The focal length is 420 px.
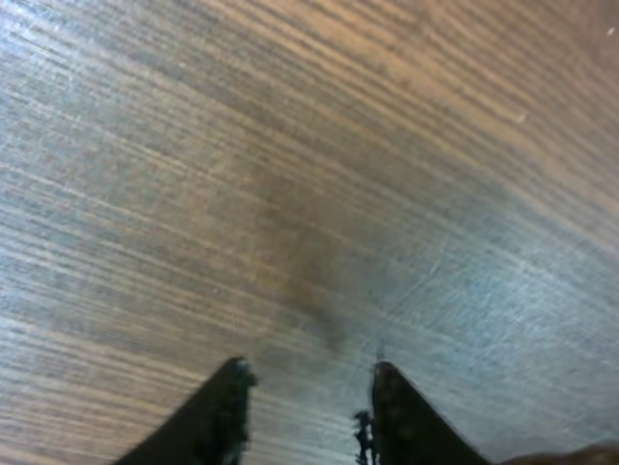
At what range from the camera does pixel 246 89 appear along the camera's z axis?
0.10 meters

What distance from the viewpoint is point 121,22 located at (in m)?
0.09

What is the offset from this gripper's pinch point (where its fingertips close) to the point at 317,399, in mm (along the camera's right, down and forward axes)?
(2, 15, 27)

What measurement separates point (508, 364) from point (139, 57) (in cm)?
13.5

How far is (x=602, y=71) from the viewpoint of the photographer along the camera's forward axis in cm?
11.4

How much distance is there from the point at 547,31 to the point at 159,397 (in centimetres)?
14.1

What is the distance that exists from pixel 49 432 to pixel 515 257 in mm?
137

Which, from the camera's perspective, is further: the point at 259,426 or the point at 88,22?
the point at 259,426

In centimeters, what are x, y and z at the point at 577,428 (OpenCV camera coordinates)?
(9.5, 7.0, 14.6)

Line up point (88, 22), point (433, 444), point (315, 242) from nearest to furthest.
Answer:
point (433, 444)
point (88, 22)
point (315, 242)

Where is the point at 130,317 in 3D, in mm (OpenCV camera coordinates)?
(-45, 21, 105)

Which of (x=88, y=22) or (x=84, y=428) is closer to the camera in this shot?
(x=88, y=22)

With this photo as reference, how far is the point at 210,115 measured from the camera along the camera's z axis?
9.7 cm

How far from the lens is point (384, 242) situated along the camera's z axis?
0.11 meters

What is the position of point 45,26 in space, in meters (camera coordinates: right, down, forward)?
(-0.055, -0.043, 0.087)

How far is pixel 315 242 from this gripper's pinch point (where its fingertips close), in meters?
0.04

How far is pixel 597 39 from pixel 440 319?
0.09 metres

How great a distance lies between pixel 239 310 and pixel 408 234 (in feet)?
0.16

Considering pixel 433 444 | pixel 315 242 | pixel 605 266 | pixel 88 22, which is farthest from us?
pixel 605 266

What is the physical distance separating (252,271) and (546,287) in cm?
9.0

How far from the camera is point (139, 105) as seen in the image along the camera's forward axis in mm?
94

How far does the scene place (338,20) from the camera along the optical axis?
9.7 centimetres

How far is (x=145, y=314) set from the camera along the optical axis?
0.11m

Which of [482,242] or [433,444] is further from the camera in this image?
[482,242]

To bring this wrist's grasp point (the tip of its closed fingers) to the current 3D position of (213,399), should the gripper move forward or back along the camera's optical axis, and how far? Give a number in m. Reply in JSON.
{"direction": "back", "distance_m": 0.023}

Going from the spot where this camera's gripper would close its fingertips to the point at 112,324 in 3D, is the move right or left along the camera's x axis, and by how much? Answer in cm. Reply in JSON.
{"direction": "left", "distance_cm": 5.0}

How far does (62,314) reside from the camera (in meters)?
0.10
